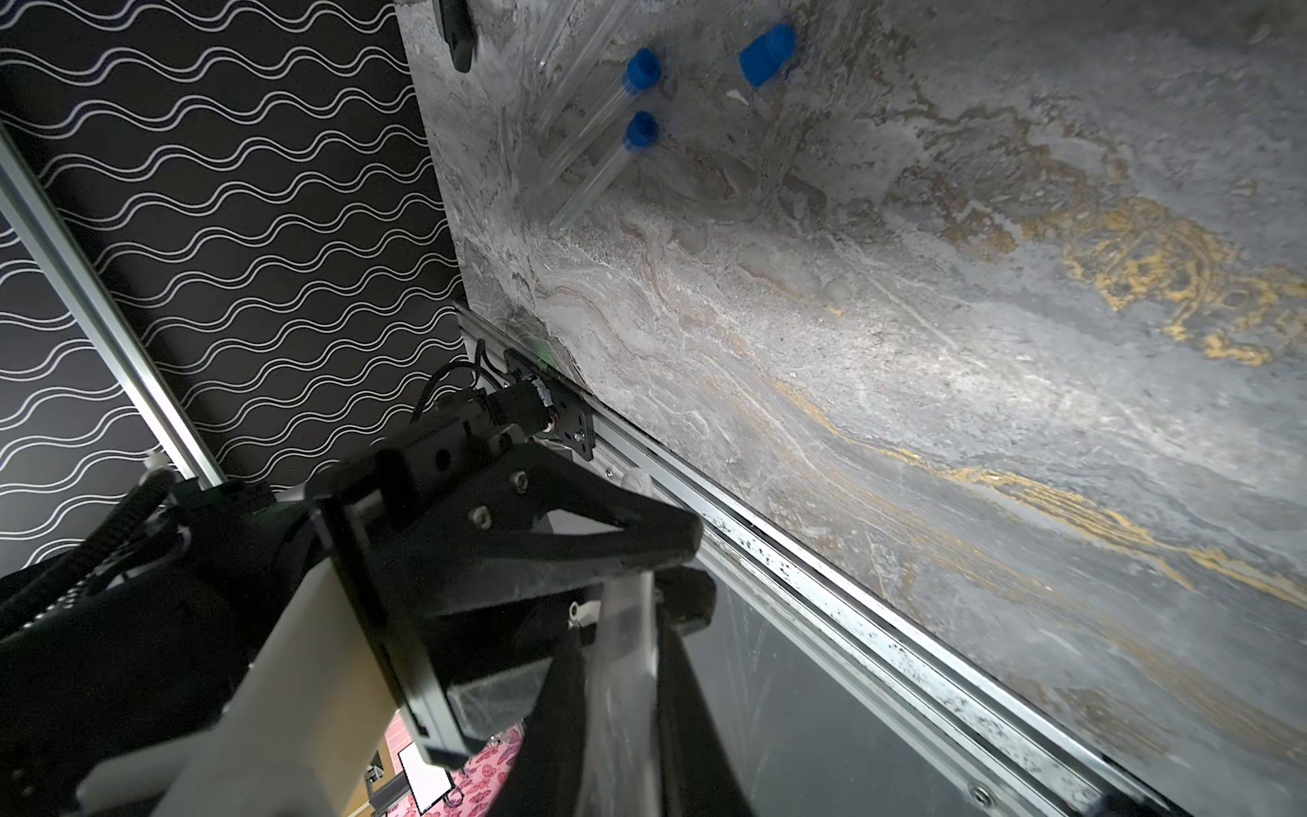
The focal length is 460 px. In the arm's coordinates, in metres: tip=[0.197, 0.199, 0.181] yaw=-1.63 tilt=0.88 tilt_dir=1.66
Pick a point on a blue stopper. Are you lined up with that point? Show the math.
Blue stopper: at (764, 55)
Spot straight below the gripper: (964, 372)
Offset right in the image ≈ -0.113 m
Offset up in the image ≈ 0.103 m
Image right, in the arm's axes = (cos(yaw), sin(yaw)) = (cos(-1.63), sin(-1.63)) = (-0.059, -0.998)
Image up, in the arm's axes = (-sin(yaw), cos(yaw)) = (0.998, -0.059)
Move = offset right × image right + offset up × image up = -0.113 × (-0.059, -0.998) + 0.103 × (0.998, -0.059) = (0.109, 0.107) m
Goal = tip + move = (0.197, 0.199) + (0.109, 0.107) = (0.306, 0.306) m
Distance to move = √(0.109² + 0.107²) = 0.153 m
Lined up (within 0.02 m)? 0.153 ≥ 0.02, so no
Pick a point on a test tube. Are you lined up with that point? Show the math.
Test tube: at (642, 131)
Spot straight below the gripper: (964, 372)
Offset right in the image ≈ -0.199 m
Offset up in the image ≈ 0.070 m
Image right, in the arm's axes = (cos(yaw), sin(yaw)) = (cos(-1.63), sin(-1.63)) = (-0.059, -0.998)
Image up, in the arm's axes = (-sin(yaw), cos(yaw)) = (0.998, -0.059)
Move = offset right × image right + offset up × image up = -0.199 × (-0.059, -0.998) + 0.070 × (0.998, -0.059) = (0.082, 0.194) m
Goal = tip + move = (0.197, 0.199) + (0.082, 0.194) = (0.279, 0.393) m
Distance to move = √(0.082² + 0.194²) = 0.211 m
Lined up (within 0.02 m)? 0.211 ≥ 0.02, so no
